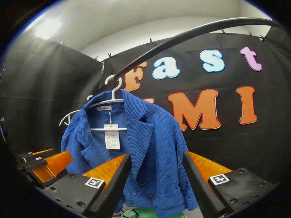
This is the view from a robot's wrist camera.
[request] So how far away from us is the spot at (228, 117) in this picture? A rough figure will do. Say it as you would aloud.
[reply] Sixty-two centimetres.
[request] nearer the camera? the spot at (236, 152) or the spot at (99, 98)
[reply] The spot at (99, 98).
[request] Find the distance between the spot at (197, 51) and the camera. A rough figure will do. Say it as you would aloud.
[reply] Seventy-seven centimetres.
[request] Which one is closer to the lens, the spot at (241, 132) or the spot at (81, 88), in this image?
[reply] The spot at (241, 132).
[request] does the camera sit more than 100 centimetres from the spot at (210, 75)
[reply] No.
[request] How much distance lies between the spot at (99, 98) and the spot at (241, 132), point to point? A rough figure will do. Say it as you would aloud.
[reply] Ninety-three centimetres.
